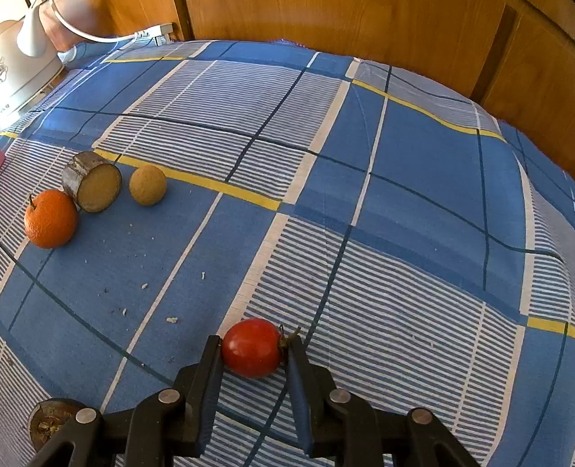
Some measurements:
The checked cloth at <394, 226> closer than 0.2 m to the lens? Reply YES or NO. YES
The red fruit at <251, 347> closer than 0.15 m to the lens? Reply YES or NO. YES
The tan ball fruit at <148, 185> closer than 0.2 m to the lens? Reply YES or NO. YES
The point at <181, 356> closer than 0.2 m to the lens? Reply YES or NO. YES
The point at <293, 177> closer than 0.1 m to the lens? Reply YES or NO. NO
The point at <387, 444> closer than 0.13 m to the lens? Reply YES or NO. YES
